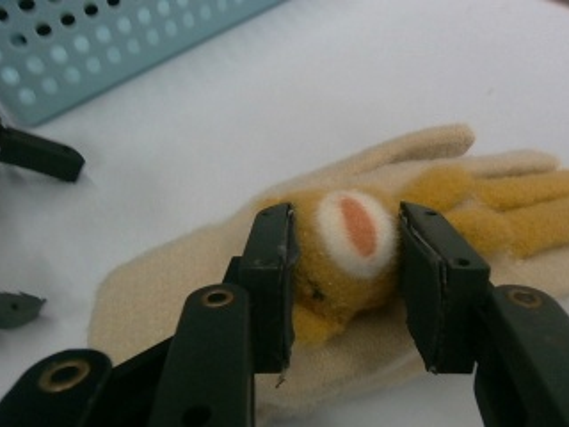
Between the basket wall at (98, 43) and the point at (420, 153), which is nearer the lens? -> the point at (420, 153)
How far is the point at (379, 93) from where the picture was taken? No need to be exact. -> 26 centimeters
For the point at (233, 328) and the point at (393, 216), which is farther from the camera? -> the point at (393, 216)
How far does the point at (363, 86) lie from the point of view of this shot? No need to be exact. -> 26 centimeters
Give the depth of the point at (372, 72) relative to the camera. No need to be exact. -> 27 centimeters
